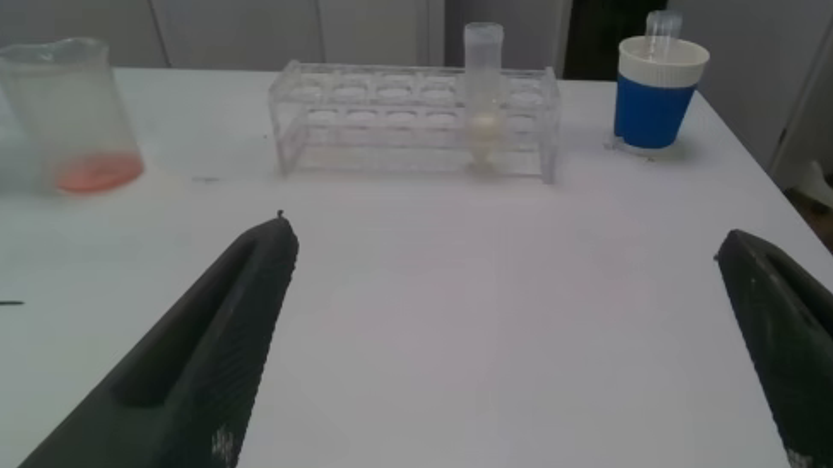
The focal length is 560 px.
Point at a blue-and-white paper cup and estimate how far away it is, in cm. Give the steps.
Position in the image: (657, 84)
Opposite edges: (618, 91), (691, 96)
Span in pixels = sqrt((691 - 618)^2 + (96 - 91)^2) = 73 px
Physical span ≈ 6.4 cm
Distance = focal length * physical span / span in pixels = 560 * 6.4 / 73 = 49.1 cm
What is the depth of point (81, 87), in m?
0.412
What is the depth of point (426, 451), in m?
0.282
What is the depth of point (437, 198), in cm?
46.0
